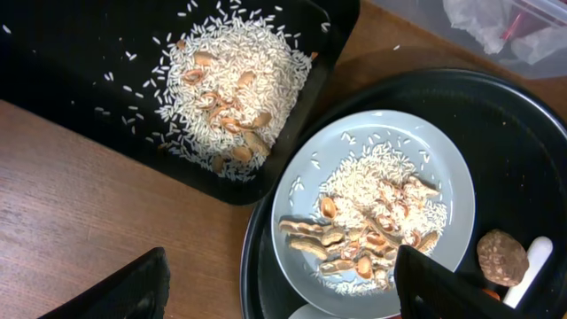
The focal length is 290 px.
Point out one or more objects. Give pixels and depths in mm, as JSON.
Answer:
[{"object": "black rectangular bin", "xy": [89, 71], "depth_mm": 223}]

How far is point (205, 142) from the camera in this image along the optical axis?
23.8 cm

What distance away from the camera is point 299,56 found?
0.244 meters

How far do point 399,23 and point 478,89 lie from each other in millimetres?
96

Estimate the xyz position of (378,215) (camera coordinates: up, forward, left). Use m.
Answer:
(-0.051, 0.263, -0.086)

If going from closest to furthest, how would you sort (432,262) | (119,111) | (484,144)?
(432,262) → (119,111) → (484,144)

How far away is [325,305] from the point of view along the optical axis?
260mm

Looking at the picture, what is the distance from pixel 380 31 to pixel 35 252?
1.145 feet

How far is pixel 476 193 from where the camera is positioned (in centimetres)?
28.2

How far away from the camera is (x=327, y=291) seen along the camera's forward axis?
0.263 m

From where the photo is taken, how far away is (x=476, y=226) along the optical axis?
11.27 inches

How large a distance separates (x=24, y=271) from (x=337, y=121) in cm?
28.4

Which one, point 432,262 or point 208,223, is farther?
point 208,223

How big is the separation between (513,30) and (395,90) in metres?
0.099

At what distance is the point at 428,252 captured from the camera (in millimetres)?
276

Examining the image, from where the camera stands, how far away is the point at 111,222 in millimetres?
239

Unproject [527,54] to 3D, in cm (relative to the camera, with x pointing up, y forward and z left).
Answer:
(9.2, 24.9, -21.2)

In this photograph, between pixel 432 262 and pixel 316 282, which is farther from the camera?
pixel 316 282
